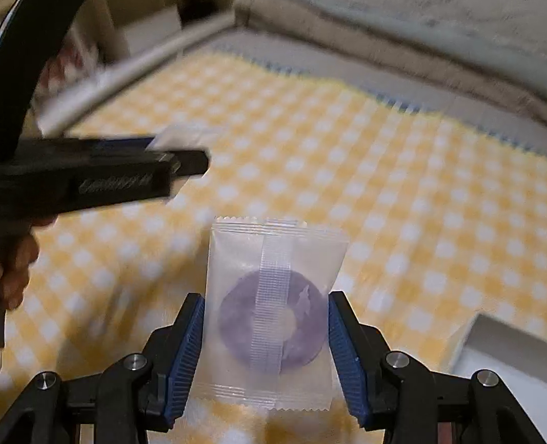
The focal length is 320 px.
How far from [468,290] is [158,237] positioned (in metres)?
0.294

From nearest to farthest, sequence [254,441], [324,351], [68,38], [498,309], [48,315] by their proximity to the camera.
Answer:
[324,351] → [254,441] → [498,309] → [48,315] → [68,38]

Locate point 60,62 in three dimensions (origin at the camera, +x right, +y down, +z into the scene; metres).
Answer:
(-0.421, -0.318, 0.469)

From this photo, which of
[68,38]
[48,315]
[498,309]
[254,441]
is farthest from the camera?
[68,38]

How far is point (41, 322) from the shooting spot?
0.790ft

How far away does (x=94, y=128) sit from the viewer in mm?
421

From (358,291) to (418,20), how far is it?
1.863ft

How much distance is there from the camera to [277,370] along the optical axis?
0.105 m

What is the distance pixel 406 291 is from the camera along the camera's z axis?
0.803ft

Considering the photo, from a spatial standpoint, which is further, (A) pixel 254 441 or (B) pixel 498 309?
(B) pixel 498 309

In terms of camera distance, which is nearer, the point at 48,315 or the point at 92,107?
the point at 48,315

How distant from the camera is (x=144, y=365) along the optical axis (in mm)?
71

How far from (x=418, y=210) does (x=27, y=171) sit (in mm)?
314

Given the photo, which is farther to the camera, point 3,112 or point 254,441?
point 254,441

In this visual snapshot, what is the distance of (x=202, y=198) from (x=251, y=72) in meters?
0.289

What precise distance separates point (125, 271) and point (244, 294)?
0.698ft

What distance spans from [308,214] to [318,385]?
21.7cm

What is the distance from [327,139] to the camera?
384 millimetres

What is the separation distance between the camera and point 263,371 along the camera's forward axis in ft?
0.346

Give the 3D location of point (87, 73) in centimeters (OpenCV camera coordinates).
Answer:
(-37.5, -30.2, 51.5)

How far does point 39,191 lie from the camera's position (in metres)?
0.097

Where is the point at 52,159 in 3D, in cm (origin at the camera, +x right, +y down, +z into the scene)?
(-8.8, -2.5, 10.3)

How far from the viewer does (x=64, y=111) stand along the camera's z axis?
46.8cm
